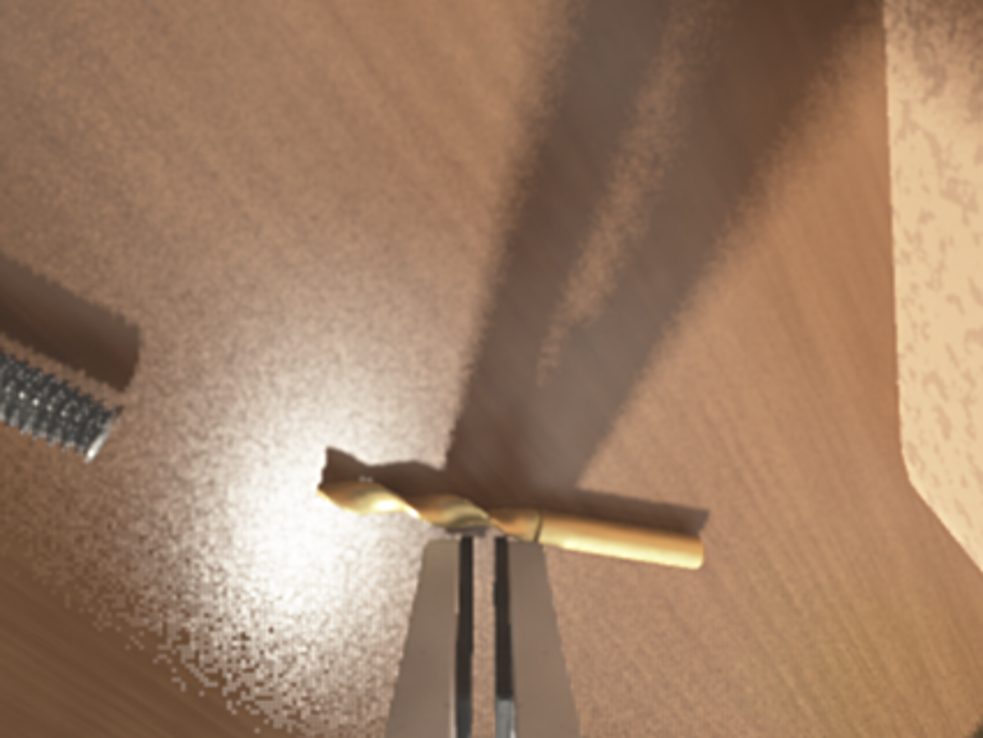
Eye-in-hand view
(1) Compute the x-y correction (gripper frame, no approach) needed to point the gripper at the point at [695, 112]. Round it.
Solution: 0.02 meters to the right and 0.06 meters up
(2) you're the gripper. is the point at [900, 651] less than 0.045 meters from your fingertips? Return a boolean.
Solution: false
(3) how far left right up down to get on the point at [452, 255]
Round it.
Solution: 0.00 meters to the left and 0.05 meters up
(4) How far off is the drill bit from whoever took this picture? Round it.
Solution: 0.10 meters
